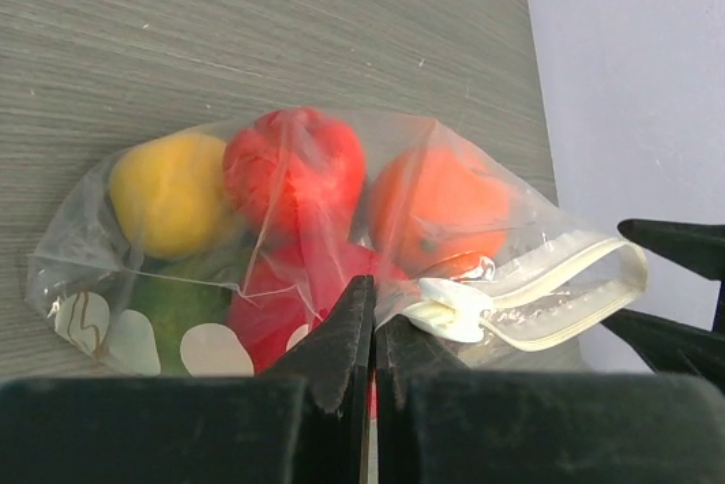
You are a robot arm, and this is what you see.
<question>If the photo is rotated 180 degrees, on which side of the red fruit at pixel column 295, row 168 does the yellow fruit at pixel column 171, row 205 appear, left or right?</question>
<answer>right</answer>
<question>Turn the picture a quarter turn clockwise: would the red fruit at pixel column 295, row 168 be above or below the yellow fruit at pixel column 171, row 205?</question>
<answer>below</answer>
